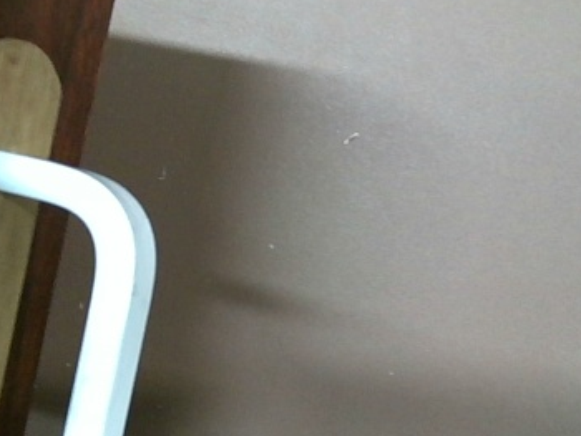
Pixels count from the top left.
Operator: Say whether pixel (311, 431) is located less than 20 inches from the camera that shot this.
Robot: Yes
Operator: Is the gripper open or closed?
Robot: It cannot be determined whether the gripper is open or closed, as no gripper fingers are clearly identifiable in the photo.
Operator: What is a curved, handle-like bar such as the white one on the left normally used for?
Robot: Grasping and pulling.
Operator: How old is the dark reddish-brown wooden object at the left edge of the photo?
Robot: The age of the wooden object cannot be determined from the photo.
